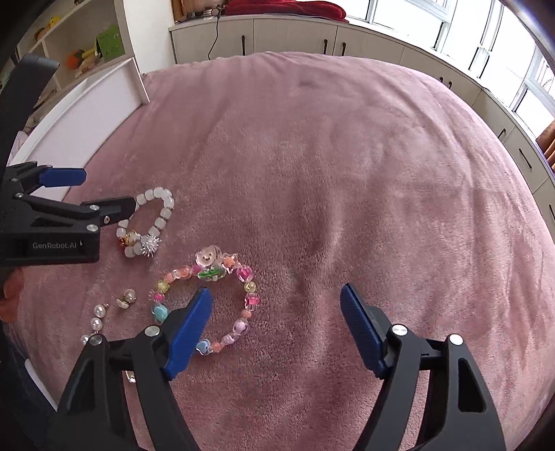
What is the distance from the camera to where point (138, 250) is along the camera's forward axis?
0.156 metres

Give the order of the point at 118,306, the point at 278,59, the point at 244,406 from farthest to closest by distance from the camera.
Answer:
the point at 278,59, the point at 118,306, the point at 244,406

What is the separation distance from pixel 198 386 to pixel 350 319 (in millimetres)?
109

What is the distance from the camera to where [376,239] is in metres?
0.156

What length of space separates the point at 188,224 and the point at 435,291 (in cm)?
20.7

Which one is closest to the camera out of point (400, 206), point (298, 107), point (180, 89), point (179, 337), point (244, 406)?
point (179, 337)

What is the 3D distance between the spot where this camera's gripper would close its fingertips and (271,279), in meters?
0.016

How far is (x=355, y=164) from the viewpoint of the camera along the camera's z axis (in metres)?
0.191

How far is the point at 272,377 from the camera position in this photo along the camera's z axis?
0.366 ft

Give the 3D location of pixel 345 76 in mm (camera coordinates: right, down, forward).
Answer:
(120, -273, 289)

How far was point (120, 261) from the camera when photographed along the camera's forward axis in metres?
0.152

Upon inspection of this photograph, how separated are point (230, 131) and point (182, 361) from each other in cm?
21.9

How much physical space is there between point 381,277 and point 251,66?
0.391m

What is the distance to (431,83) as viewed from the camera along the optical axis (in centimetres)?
30.6

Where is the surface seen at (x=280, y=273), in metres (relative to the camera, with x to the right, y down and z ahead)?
(0.002, 0.029, 0.145)

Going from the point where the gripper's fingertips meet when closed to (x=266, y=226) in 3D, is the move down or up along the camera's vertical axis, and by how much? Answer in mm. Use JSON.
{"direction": "up", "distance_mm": 40}

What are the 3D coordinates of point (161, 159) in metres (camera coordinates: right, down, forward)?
(-0.128, -0.079, 0.201)

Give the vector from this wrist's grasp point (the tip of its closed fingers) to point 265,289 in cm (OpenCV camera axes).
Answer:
(-1.0, 0.3, 1.1)

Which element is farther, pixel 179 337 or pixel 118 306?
pixel 118 306

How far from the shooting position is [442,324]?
0.369ft

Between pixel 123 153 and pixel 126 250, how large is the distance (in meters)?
0.151

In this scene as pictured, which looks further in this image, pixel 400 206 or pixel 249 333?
pixel 400 206

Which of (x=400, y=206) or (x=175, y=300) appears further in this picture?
(x=400, y=206)

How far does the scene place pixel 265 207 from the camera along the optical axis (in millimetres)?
169

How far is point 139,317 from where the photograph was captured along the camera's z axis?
0.130 meters

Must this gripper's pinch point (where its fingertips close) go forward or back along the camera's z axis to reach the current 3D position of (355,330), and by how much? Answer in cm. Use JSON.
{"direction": "back", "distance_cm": 4.1}

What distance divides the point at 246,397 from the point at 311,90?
355 mm
